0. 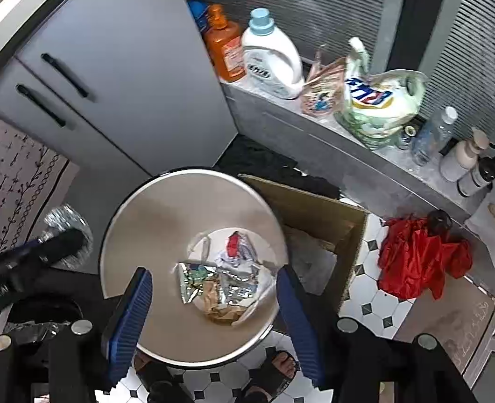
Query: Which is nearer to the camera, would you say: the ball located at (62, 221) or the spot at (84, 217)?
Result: the ball located at (62, 221)
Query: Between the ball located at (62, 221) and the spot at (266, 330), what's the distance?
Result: about 22.3 cm
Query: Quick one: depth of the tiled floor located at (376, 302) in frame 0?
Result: about 89.2 cm
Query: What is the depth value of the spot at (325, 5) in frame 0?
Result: about 49.5 cm
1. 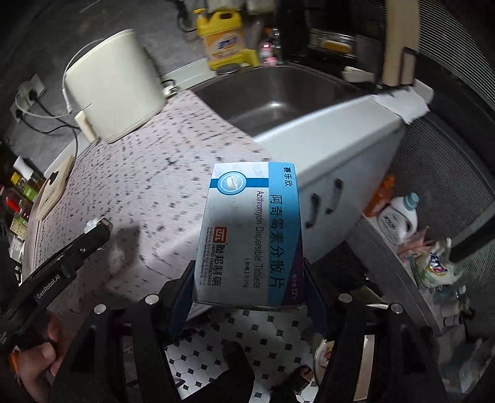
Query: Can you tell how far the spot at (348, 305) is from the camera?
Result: about 6.7 cm
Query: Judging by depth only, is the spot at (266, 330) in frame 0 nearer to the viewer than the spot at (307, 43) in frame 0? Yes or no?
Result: yes
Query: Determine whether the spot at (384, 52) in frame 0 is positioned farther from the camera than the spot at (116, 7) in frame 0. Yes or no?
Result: yes
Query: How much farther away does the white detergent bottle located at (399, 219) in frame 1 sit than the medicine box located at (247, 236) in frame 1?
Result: about 44.9 cm
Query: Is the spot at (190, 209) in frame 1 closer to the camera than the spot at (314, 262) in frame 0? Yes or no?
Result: yes
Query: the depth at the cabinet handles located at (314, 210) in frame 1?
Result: about 37.5 cm
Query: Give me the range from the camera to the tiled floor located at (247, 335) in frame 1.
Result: about 90.3 cm
